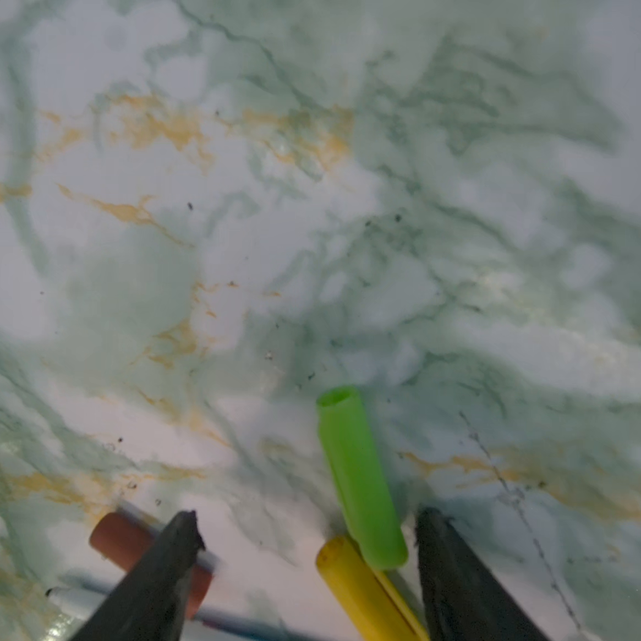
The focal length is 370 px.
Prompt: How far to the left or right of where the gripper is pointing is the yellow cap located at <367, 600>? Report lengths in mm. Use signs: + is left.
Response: -16

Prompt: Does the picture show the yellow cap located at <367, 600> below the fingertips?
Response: yes

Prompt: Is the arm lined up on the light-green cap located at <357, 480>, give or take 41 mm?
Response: yes

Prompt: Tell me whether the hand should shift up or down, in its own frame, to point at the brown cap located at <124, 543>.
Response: down

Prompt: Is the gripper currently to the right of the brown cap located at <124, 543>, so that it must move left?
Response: yes

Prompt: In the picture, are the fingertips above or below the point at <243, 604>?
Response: above

